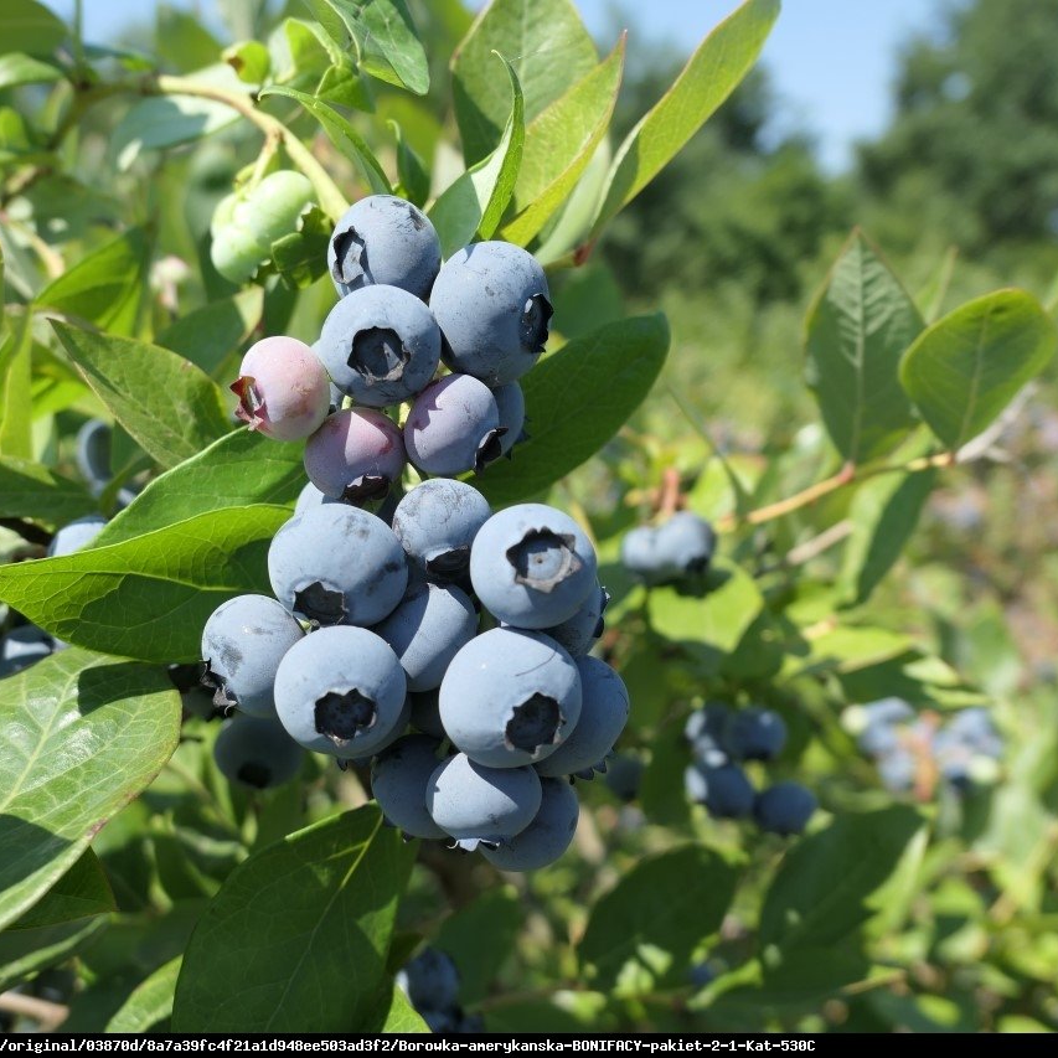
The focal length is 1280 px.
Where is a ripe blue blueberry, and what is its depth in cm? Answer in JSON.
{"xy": [510, 697], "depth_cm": 13.0}
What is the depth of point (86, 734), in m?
0.149
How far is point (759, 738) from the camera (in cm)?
26.0
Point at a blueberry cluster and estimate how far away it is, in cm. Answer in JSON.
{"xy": [416, 558], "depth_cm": 14.2}
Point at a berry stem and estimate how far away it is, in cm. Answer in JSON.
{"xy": [267, 129], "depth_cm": 18.1}
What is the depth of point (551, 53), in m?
0.185
